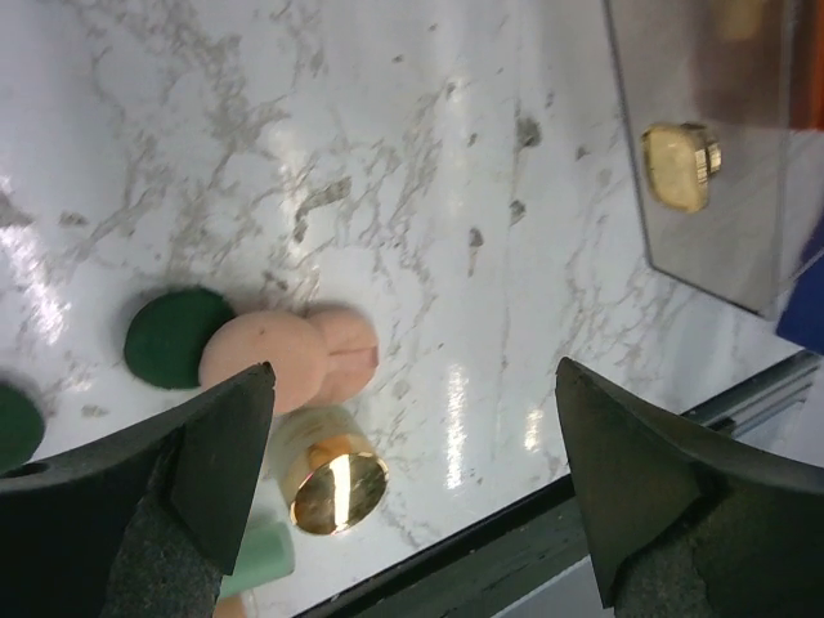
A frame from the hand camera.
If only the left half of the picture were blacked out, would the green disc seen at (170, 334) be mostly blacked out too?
yes
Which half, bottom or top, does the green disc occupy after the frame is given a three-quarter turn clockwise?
bottom
